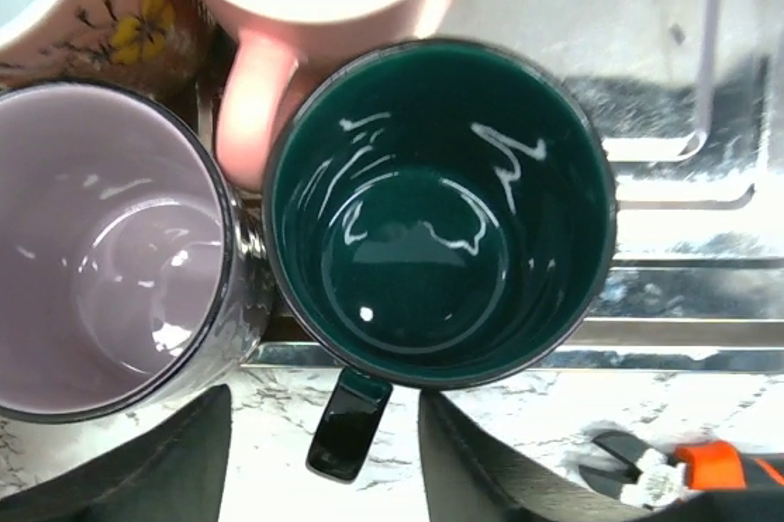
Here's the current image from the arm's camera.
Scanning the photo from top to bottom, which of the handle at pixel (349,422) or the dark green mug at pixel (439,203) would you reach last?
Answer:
The handle.
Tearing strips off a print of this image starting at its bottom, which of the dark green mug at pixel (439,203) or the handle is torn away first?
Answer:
The handle.
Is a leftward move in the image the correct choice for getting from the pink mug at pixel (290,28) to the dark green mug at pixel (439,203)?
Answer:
No.
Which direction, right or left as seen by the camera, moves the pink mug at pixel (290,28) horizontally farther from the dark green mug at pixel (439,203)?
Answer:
Left.
